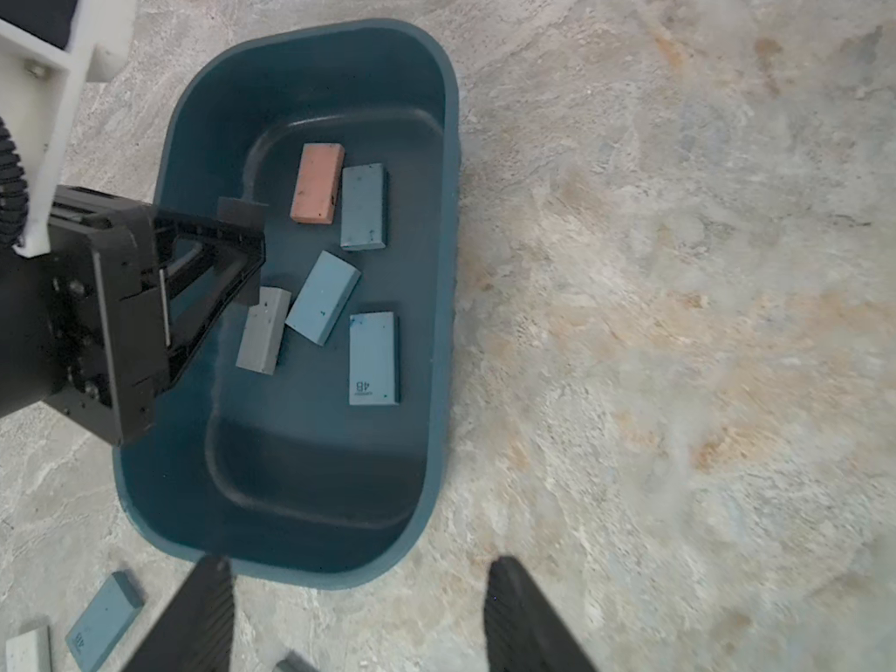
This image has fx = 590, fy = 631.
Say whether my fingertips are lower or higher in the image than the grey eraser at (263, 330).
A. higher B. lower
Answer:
B
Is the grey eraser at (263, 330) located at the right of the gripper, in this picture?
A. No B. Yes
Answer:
A
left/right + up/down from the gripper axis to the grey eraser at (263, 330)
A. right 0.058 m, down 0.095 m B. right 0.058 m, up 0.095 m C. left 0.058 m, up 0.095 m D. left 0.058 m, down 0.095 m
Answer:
D
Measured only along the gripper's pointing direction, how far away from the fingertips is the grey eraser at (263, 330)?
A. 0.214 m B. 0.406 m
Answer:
A
